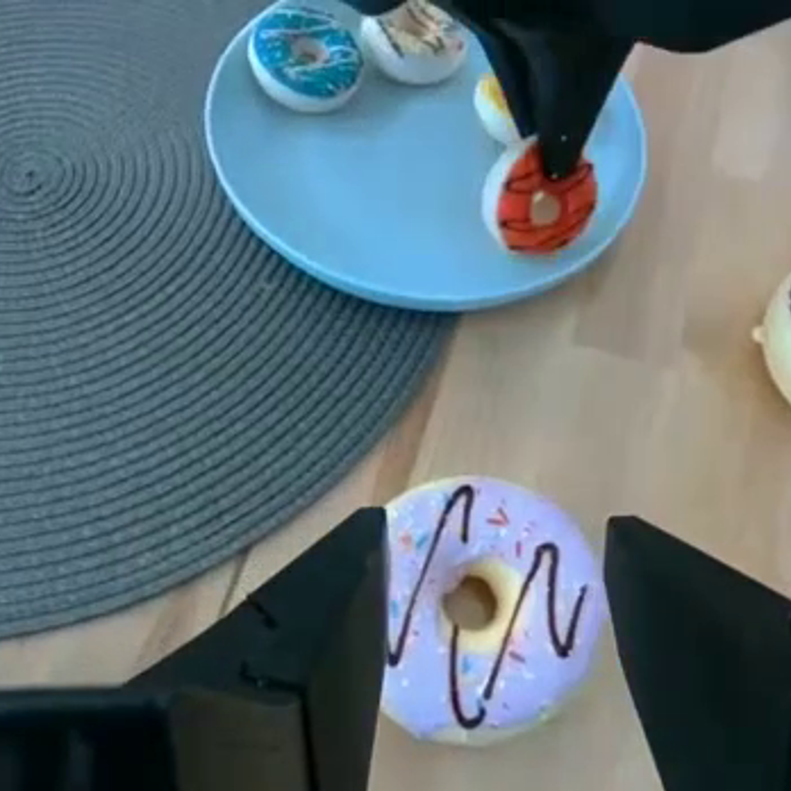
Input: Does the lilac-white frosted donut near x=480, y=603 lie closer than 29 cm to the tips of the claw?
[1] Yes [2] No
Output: 1
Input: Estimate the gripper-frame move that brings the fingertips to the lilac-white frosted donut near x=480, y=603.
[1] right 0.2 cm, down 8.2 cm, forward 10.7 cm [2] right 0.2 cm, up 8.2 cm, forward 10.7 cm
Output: 1
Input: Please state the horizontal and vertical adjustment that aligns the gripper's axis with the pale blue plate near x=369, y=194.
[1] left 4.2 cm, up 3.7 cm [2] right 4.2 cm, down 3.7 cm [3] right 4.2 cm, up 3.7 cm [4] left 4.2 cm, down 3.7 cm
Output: 1
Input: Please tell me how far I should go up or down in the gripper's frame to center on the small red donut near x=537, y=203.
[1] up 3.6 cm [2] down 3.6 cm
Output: 1
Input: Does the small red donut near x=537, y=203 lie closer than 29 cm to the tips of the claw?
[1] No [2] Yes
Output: 2
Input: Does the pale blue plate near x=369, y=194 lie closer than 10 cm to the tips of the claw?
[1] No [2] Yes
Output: 1
